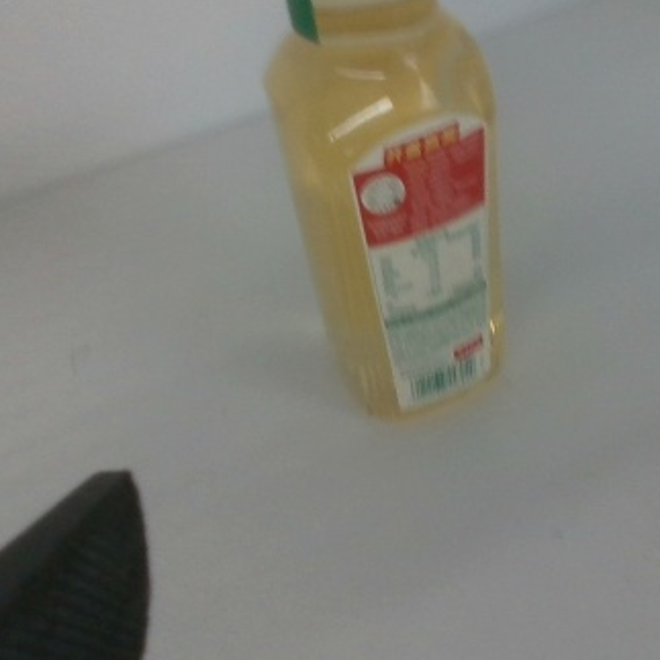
Check whether the bottle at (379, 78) sits less than 35 cm away from the jaw tips.
Answer:
Yes.
